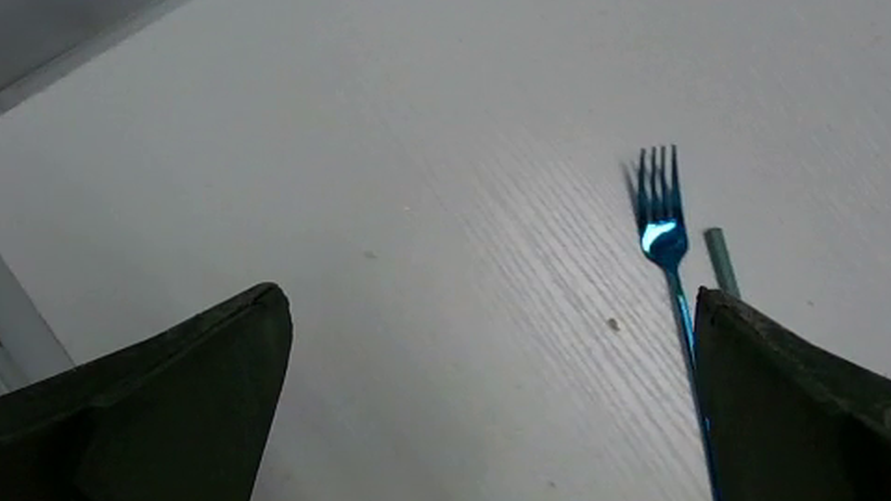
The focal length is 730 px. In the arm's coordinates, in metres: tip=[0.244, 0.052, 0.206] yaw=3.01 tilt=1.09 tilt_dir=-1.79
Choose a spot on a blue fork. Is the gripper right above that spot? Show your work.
Blue fork: pixel (659, 193)
Going straight down, the gripper lands at: (438, 336)
Error right in the picture ≈ 0.108 m
Error up in the picture ≈ 0.070 m
Picture right, in the arm's axes = (cos(yaw), sin(yaw)) = (cos(3.01), sin(3.01)) = (-0.991, 0.131)
Picture up, in the arm's axes = (-sin(yaw), cos(yaw)) = (-0.131, -0.991)
Move = error right × picture right + error up × picture up = 0.108 × (-0.991, 0.131) + 0.070 × (-0.131, -0.991) = (-0.116, -0.055) m
Target = tip + move = (0.244, 0.052) + (-0.116, -0.055) = (0.128, -0.003) m
Length of the move = √((-0.116)² + (-0.055)²) = 0.128 m
Lined up (within 0.02 m)? 0.128 ≥ 0.02, so no
